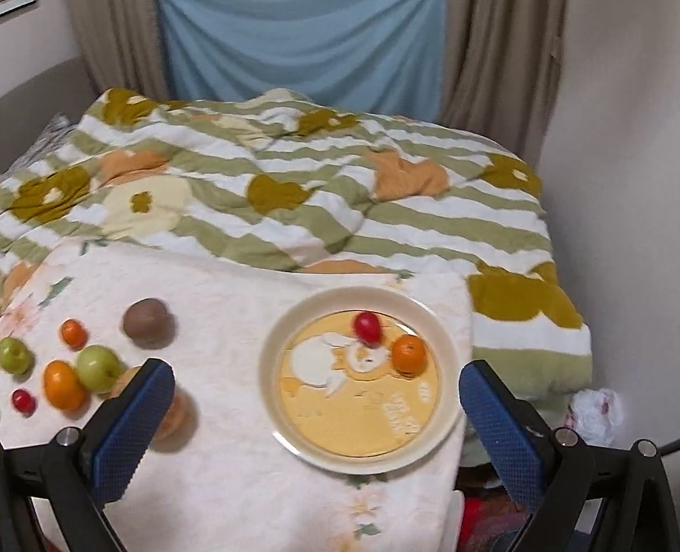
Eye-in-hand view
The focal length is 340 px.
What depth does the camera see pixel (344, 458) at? The camera is 26.3 cm from pixel (344, 458).
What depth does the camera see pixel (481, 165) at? The camera is 92.4 cm from pixel (481, 165).
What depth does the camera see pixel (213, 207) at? The camera is 78.9 cm from pixel (213, 207).
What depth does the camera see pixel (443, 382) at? The camera is 31.5 cm from pixel (443, 382).
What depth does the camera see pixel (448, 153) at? The camera is 98.4 cm from pixel (448, 153).
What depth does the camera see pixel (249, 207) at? The camera is 78.2 cm from pixel (249, 207).
